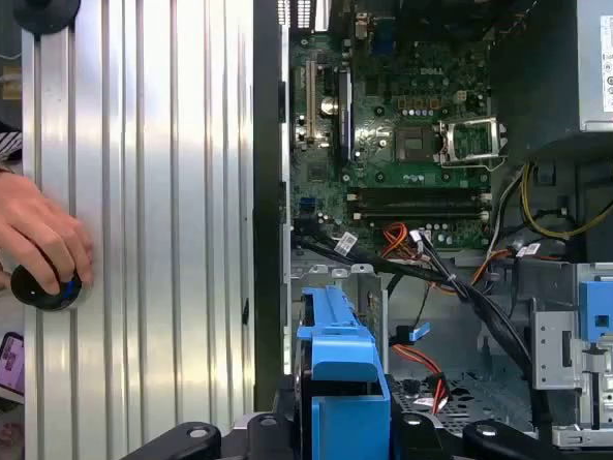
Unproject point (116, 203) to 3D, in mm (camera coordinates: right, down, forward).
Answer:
(-221, -31, 476)

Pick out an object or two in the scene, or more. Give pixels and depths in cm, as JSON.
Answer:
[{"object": "small black knob", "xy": [39, 292], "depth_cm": 42.4}]

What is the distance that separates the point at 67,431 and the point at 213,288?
0.771ft

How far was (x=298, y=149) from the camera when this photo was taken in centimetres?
46.4

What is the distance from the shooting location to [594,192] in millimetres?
452

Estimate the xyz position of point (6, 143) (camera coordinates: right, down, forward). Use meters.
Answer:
(-0.367, -0.106, 0.498)

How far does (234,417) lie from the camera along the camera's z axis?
1.549 ft

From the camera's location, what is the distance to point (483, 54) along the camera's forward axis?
0.472 m

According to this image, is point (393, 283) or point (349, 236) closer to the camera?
point (349, 236)

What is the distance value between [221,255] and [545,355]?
33.5 centimetres

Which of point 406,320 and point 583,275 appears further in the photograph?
point 406,320

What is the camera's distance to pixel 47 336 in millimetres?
470

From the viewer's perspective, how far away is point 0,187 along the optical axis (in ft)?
1.425

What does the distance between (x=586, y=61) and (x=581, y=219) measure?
0.205 metres

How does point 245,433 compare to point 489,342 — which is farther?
point 489,342

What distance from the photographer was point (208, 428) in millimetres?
107

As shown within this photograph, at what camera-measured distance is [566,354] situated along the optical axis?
316 millimetres

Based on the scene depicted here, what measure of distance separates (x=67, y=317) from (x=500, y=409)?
0.471 m
